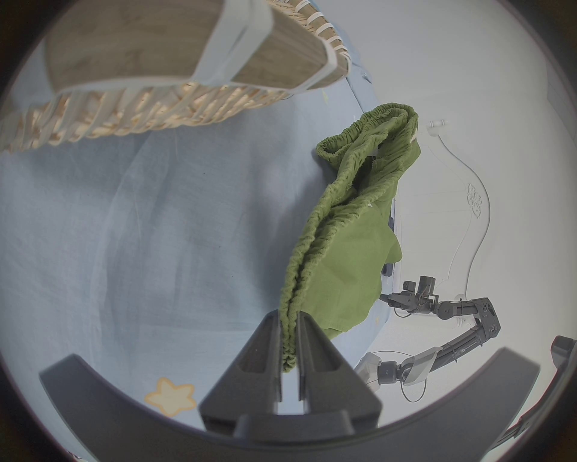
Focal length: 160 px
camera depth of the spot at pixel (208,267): 8.9 cm
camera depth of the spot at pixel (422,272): 71.9 cm
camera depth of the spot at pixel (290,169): 15.0 cm
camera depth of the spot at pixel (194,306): 8.0 cm
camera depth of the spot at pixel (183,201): 7.9 cm
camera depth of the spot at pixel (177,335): 6.9 cm
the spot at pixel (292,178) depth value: 15.1 cm
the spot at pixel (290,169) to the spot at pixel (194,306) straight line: 14.1 cm
